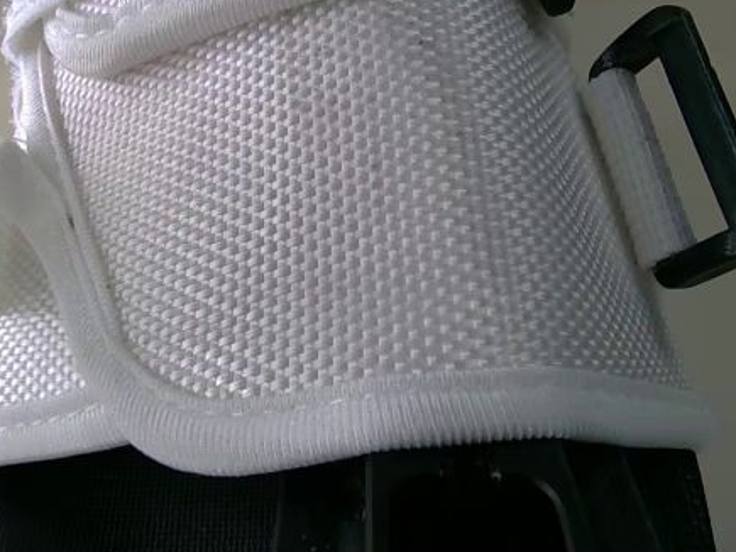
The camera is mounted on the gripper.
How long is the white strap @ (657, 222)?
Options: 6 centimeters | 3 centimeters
3 centimeters
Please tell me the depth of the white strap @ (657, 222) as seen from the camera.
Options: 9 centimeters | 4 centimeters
9 centimeters
